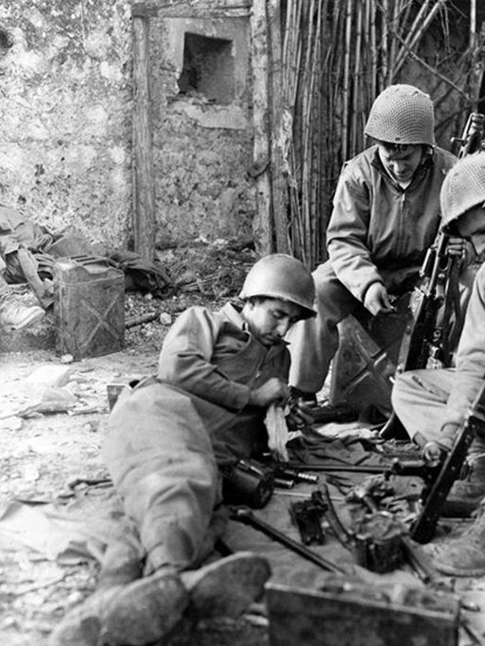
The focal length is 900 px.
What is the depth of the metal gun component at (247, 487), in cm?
385.2
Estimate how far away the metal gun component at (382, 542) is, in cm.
330.7
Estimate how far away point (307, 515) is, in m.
3.59
